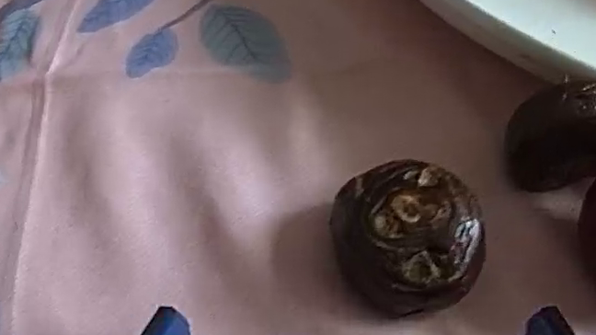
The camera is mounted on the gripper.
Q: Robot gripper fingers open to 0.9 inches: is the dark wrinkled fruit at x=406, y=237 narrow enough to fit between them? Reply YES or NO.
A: NO
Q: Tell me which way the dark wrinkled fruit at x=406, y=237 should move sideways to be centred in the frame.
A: left
